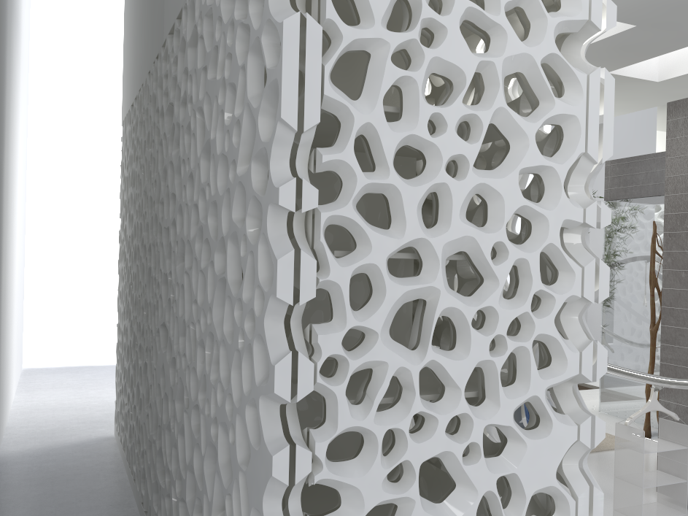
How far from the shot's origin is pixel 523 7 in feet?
7.33

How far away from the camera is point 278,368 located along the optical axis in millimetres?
1837

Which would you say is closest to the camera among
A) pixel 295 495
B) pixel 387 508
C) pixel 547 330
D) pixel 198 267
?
pixel 295 495

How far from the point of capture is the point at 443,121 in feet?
6.77

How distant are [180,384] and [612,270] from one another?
18.3 ft

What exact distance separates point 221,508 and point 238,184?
126cm

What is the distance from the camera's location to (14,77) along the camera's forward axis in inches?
268

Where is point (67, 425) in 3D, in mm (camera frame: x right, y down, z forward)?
(-2895, 1757, 6714)

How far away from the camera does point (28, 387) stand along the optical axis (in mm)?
8518

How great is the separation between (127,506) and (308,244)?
3560 mm

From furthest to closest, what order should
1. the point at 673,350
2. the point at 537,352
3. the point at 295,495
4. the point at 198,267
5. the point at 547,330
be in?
the point at 673,350
the point at 198,267
the point at 537,352
the point at 547,330
the point at 295,495

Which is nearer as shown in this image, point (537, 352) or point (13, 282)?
point (537, 352)

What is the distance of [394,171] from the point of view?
1.98 m

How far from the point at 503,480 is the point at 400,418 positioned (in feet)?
1.82

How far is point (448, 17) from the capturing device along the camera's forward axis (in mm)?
2057

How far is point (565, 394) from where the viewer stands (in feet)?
7.90

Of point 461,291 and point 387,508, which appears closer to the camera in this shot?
point 387,508

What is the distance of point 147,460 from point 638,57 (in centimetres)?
613

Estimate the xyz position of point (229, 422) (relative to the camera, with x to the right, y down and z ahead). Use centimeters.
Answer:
(-41, 58, 228)

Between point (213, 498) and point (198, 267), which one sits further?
point (198, 267)

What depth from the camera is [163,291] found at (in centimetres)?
378

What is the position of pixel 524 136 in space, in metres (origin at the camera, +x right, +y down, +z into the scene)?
(0.61, -0.41, 2.19)

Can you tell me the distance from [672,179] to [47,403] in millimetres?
6990
